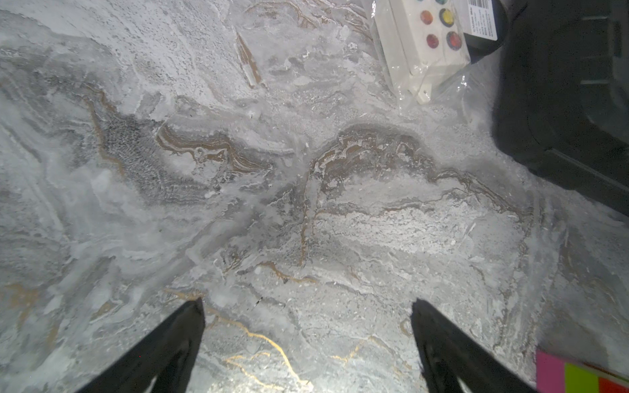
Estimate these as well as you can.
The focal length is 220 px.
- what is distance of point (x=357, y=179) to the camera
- Approximately 7.6 inches.
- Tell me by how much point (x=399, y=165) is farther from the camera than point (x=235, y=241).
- Approximately 1.6 inches.
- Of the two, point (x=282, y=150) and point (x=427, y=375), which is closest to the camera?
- Point (x=427, y=375).
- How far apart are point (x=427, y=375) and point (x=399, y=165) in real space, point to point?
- Approximately 5.8 inches.
